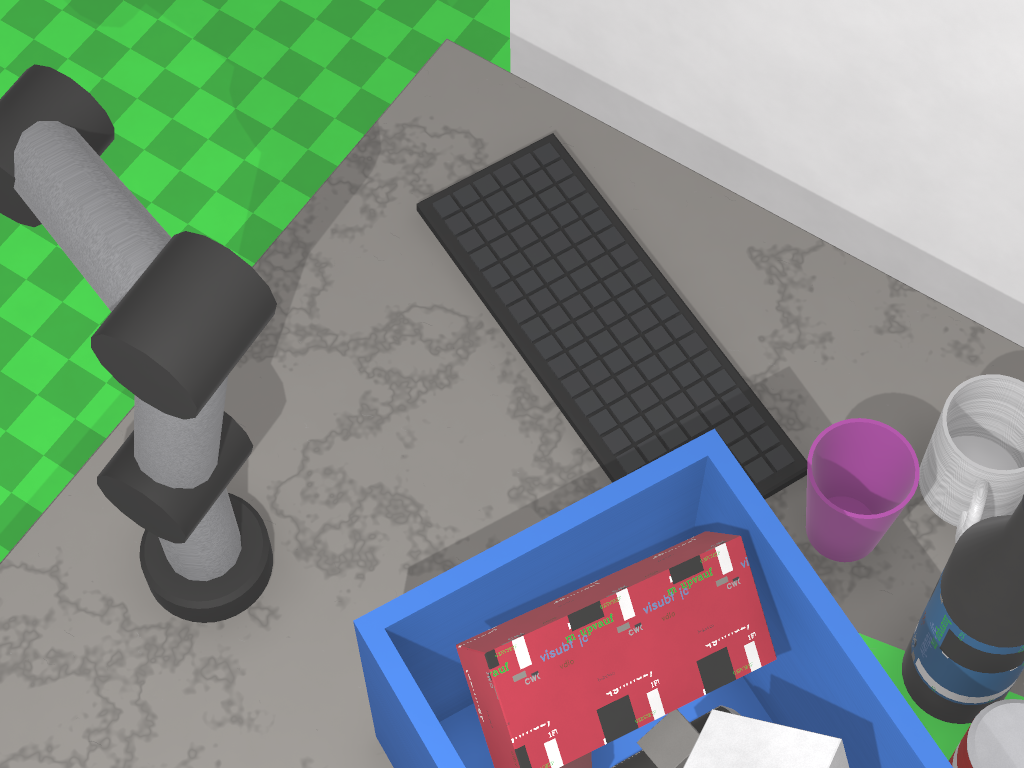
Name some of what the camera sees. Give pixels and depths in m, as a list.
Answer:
- keyboard (600, 319): 1.553 m
- mug (984, 439): 1.515 m

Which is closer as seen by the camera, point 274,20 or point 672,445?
point 672,445

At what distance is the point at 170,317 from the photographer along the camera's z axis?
1.07 meters

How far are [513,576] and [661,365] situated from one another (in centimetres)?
32.4

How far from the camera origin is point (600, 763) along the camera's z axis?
1.40 m

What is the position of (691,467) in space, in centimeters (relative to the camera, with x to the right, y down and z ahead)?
(11.4, 5.3, 127.0)

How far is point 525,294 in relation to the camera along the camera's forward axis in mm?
1564

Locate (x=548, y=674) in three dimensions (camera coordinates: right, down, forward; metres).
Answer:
(0.021, 0.171, 1.179)

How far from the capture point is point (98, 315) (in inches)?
90.56

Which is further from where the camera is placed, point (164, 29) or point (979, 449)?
point (164, 29)

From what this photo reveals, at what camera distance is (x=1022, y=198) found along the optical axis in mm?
1604

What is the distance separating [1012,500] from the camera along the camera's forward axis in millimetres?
1446

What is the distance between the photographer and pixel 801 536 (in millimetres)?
1482

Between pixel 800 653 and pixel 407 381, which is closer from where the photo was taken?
pixel 800 653

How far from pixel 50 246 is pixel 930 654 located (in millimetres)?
1334

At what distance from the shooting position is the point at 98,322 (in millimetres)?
2296

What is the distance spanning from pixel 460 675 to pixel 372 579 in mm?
141

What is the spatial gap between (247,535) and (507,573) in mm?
272
